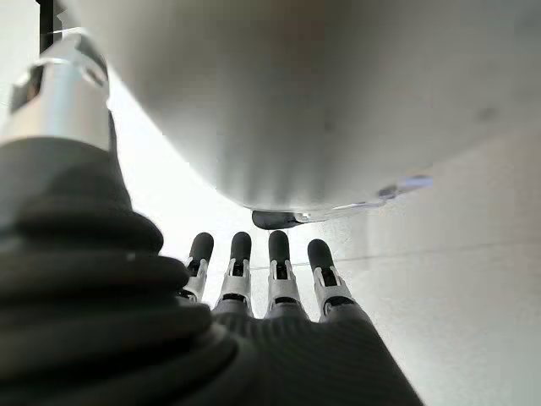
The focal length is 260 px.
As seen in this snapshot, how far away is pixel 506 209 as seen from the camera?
0.242 metres

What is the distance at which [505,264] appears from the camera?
245 millimetres

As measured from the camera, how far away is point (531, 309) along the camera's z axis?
24.2 centimetres

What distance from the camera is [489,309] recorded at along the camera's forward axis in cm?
24.9

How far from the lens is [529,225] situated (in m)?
0.240

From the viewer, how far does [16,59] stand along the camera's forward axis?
0.316m
